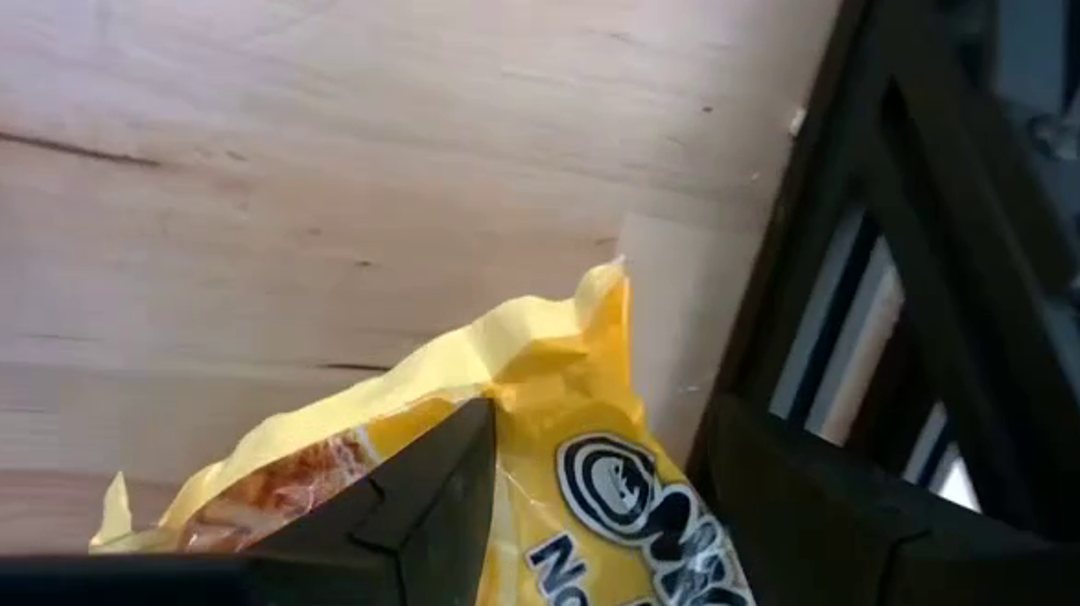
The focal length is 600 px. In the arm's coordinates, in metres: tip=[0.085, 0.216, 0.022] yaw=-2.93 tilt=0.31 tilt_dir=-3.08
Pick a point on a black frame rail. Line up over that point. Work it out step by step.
Black frame rail: pixel (975, 89)
Where the gripper would land: (615, 434)
Gap right in the picture ≈ 0.067 m
Gap up in the picture ≈ 0.058 m
Picture right, in the arm's axes = (cos(yaw), sin(yaw)) = (cos(-2.93), sin(-2.93)) = (-0.978, -0.210)
Picture up, in the arm's axes = (-sin(yaw), cos(yaw)) = (0.210, -0.978)
Move = gap right × picture right + gap up × picture up = 0.067 × (-0.978, -0.210) + 0.058 × (0.210, -0.978) = (-0.053, -0.071) m
Target = tip + move = (0.085, 0.216) + (-0.053, -0.071) = (0.032, 0.145) m
Length of the move = √((-0.053)² + (-0.071)²) = 0.089 m
Already lined up (within 0.02 m)? 0.089 ≥ 0.02, so no
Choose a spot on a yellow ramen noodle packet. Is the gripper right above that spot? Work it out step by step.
Yellow ramen noodle packet: pixel (610, 586)
Where the gripper would land: (615, 434)
Gap right in the picture ≈ -0.007 m
Gap up in the picture ≈ -0.019 m
Picture right, in the arm's axes = (cos(yaw), sin(yaw)) = (cos(-2.93), sin(-2.93)) = (-0.978, -0.210)
Picture up, in the arm's axes = (-sin(yaw), cos(yaw)) = (0.210, -0.978)
Move = gap right × picture right + gap up × picture up = -0.007 × (-0.978, -0.210) + (-0.019) × (0.210, -0.978) = (0.003, 0.020) m
Target = tip + move = (0.085, 0.216) + (0.003, 0.020) = (0.088, 0.236) m
Length of the move = √(0.003² + 0.020²) = 0.02022 m
Lined up (within 0.02 m)? 0.02022 ≥ 0.02, so no
